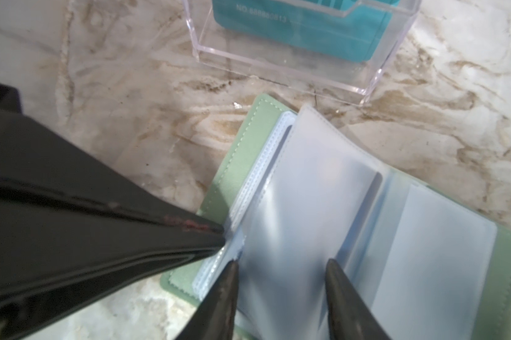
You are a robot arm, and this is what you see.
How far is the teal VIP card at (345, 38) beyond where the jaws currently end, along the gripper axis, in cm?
6.1cm
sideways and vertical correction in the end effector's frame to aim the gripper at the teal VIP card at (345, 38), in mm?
35mm right, then 89mm up
